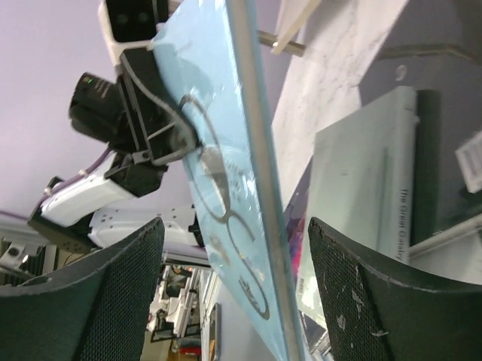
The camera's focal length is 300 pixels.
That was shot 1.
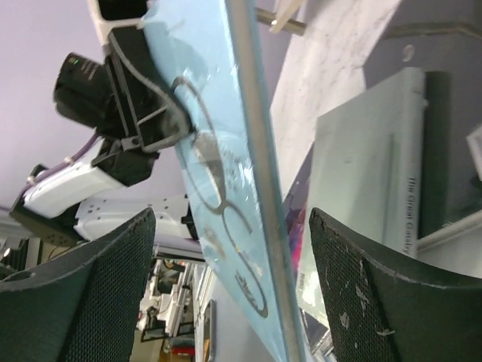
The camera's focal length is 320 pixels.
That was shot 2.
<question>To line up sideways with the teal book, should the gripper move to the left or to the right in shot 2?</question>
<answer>Right.</answer>
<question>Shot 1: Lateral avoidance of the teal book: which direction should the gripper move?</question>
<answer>Left.</answer>
